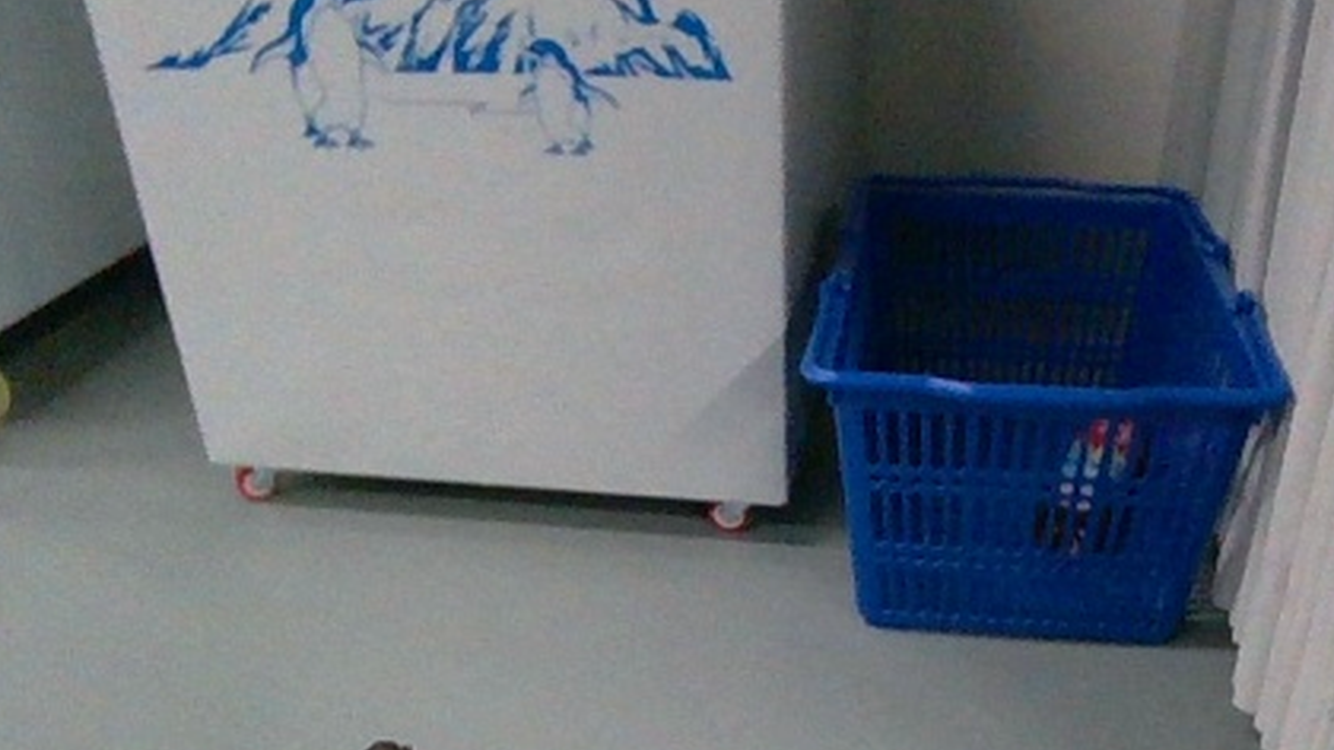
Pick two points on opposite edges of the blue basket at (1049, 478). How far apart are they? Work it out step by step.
Real size ≈ 28.4 cm
Edge pixels: (834, 401), (1263, 419)
Size in the image = √((1263 − 834)² + (419 − 401)²) = 429 px
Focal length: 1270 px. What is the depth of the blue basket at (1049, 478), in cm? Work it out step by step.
Distance from the camera = focal length × real size ÷ size in the image = 1270 × 28.4 ÷ 429 = 84.1 cm
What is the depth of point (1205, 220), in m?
1.060
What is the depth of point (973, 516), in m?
0.910
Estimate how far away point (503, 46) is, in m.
0.840
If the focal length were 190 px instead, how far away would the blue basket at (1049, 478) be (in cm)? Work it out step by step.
Distance from the camera = focal length × real size ÷ size in the image = 190 × 28.4 ÷ 429 = 12.6 cm
